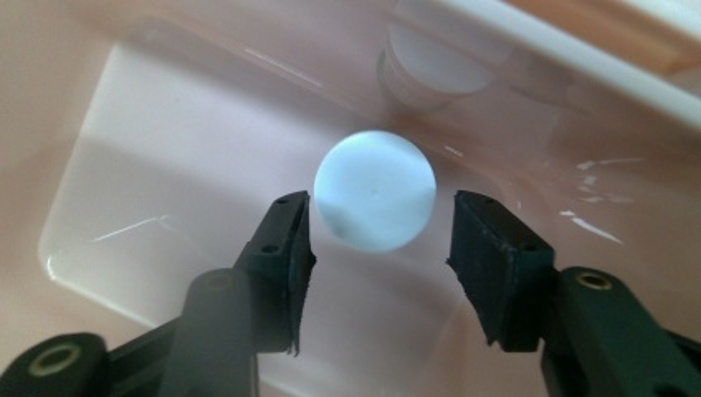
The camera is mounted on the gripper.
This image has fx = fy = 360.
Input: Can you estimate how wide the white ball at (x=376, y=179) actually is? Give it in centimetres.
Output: 3.8
